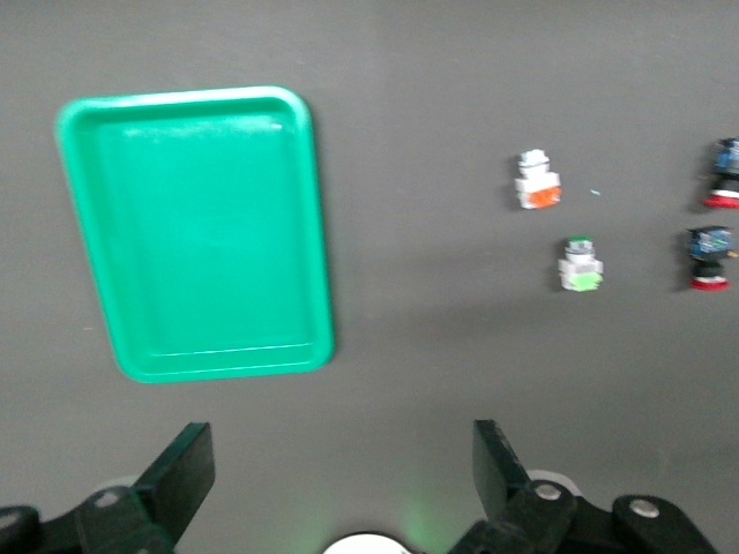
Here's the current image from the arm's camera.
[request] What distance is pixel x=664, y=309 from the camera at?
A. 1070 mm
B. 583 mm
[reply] B.
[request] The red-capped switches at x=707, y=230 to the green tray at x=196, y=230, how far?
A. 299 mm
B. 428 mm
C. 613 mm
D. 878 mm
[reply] C.
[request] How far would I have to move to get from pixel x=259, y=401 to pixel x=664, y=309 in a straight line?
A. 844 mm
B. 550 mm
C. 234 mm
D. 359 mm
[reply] B.
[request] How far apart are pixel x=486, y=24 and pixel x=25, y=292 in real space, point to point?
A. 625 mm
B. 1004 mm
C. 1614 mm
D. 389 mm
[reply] A.
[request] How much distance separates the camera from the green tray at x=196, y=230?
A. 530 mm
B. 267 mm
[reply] A.
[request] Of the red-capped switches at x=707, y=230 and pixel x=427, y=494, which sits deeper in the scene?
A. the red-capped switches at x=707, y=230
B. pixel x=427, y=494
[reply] B.
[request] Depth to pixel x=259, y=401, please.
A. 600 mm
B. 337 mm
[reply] A.
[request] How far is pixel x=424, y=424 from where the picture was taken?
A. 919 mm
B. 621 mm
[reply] B.
